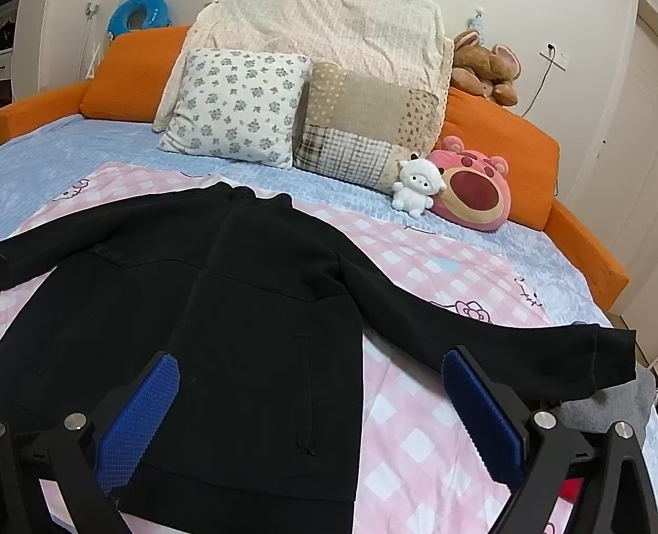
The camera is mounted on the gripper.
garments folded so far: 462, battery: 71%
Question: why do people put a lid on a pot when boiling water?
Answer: It keeps the heat in so the water boils faster.

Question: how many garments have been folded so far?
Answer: 462 garments

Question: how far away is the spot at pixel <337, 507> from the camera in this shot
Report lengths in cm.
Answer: 20.1 cm

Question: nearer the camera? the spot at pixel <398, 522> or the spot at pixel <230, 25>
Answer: the spot at pixel <398, 522>

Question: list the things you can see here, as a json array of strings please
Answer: ["black jacket", "pink checkered blanket", "light blue bed cover", "orange cushions", "floral pillow", "patchwork pillow", "cream throw", "white plush toy", "pink bear plush", "brown plush toy", "blue ring-shaped pillow", "wall outlet", "gripper jaws"]

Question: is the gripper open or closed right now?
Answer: The gripper is open, with its two jaws spread wide apart.

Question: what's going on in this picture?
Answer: A black long-sleeved jacket is spread out on a bed or sofa bed with a pink blanket, pillows and plush toys, with two gripper jaws in front.

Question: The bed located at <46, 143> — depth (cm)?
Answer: 70.5 cm

